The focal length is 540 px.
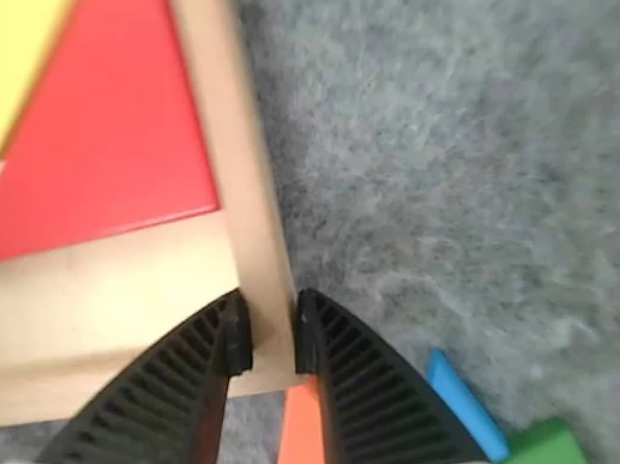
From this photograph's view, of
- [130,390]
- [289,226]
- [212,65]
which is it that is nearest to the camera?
[130,390]

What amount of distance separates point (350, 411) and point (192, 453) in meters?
0.026

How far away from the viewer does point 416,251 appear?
14.9cm

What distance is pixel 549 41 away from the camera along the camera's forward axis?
5.40 inches

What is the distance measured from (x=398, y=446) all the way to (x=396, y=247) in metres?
0.072

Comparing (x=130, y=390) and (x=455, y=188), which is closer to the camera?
(x=130, y=390)

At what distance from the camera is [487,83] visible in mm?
140

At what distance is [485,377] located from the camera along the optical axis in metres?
0.154

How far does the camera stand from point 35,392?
14.7cm

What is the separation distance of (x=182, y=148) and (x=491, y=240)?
0.085 metres

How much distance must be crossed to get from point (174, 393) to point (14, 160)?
0.282 ft

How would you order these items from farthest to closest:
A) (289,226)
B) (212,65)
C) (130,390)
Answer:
(289,226) > (212,65) > (130,390)

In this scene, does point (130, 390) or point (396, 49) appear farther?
point (396, 49)

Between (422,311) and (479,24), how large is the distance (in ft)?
0.253

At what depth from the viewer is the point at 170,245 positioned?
0.151m

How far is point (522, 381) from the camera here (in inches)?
6.07

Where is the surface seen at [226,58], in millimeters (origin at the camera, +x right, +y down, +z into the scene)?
(-20, -41, 128)

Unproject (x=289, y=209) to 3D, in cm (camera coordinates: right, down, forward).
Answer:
(-0.6, -0.6, 14.8)

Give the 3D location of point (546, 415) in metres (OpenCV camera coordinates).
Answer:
(0.068, 0.052, 0.156)

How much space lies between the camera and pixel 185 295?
151 mm

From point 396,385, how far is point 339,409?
1.2 centimetres

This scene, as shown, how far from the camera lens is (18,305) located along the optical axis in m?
0.156

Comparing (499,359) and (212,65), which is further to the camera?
(499,359)
